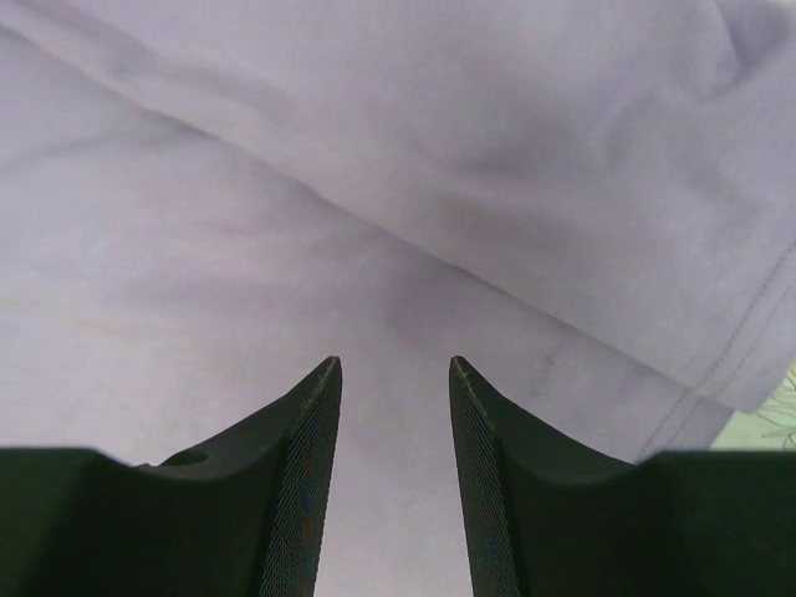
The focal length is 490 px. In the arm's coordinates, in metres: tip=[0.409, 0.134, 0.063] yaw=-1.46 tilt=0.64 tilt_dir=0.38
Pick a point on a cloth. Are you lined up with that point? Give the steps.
Cloth: pixel (239, 204)
Spot straight below the gripper: (416, 325)
Offset right in the image ≈ -0.070 m
Offset up in the image ≈ 0.045 m
Image right, in the arm's axes = (cos(yaw), sin(yaw)) = (cos(-1.46), sin(-1.46)) = (0.111, -0.994)
Image up, in the arm's axes = (-sin(yaw), cos(yaw)) = (0.994, 0.111)
Move = offset right × image right + offset up × image up = -0.070 × (0.111, -0.994) + 0.045 × (0.994, 0.111) = (0.037, 0.075) m
Target = tip + move = (0.409, 0.134) + (0.037, 0.075) = (0.446, 0.209) m
Distance to move = √(0.037² + 0.075²) = 0.084 m
Lined up (within 0.02 m)? 0.084 ≥ 0.02, so no
